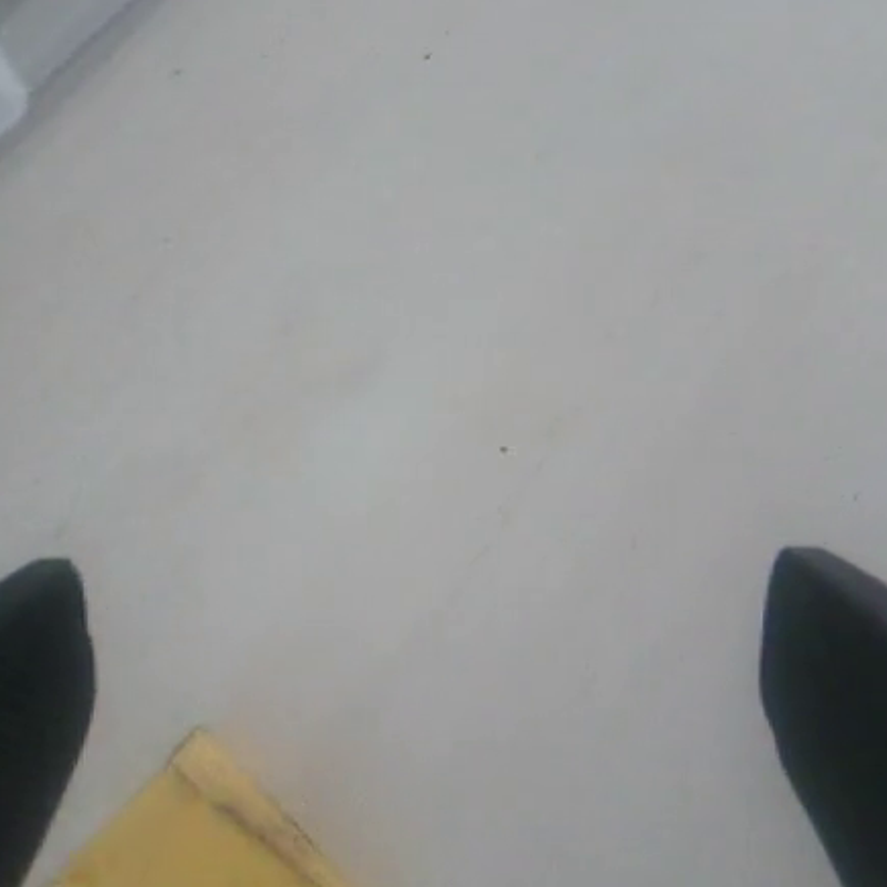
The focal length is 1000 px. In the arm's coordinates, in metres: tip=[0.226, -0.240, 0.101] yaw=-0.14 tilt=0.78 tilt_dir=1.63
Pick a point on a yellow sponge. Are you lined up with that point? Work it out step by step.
Yellow sponge: at (209, 867)
Spot straight below the gripper: (538, 748)
Error right in the picture ≈ -0.063 m
Error up in the picture ≈ -0.024 m
Picture right, in the arm's axes = (cos(yaw), sin(yaw)) = (cos(-0.14), sin(-0.14)) = (0.990, -0.140)
Picture up, in the arm's axes = (-sin(yaw), cos(yaw)) = (0.140, 0.990)
Move = error right * picture right + error up * picture up = -0.063 * (0.990, -0.140) + (-0.024) * (0.140, 0.990) = (-0.066, -0.015) m
New position = tip + move = (0.226, -0.240) + (-0.066, -0.015) = (0.160, -0.255) m
Length of the move = sqrt((-0.066)^2 + (-0.015)^2) = 0.068 m
Lined up (within 0.02 m)? 0.068 >= 0.02, so no
